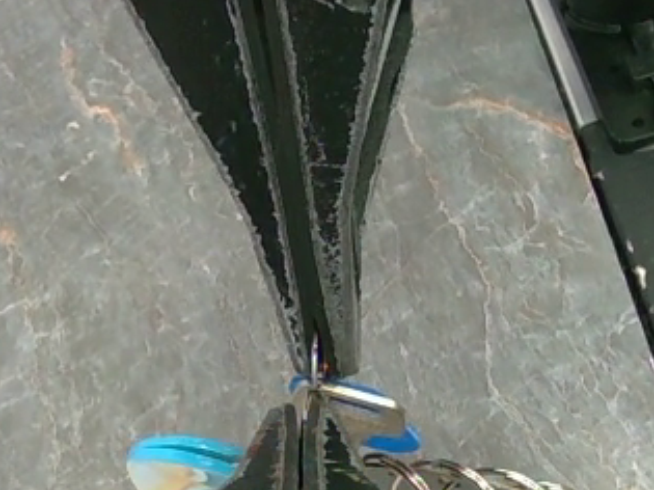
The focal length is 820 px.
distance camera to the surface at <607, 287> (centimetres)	39.4
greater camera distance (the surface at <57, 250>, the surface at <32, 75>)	surface at <32, 75>
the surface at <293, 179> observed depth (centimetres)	13.6
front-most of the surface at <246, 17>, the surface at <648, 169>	surface at <246, 17>
